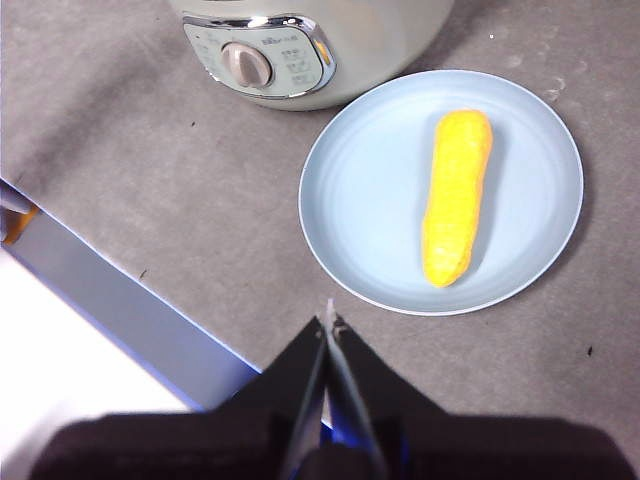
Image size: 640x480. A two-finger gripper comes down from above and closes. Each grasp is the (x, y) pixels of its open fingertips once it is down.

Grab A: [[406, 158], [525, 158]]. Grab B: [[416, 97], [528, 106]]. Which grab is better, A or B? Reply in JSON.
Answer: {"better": "A", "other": "misses"}

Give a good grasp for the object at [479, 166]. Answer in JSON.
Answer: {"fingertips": [[416, 200], [497, 204]]}

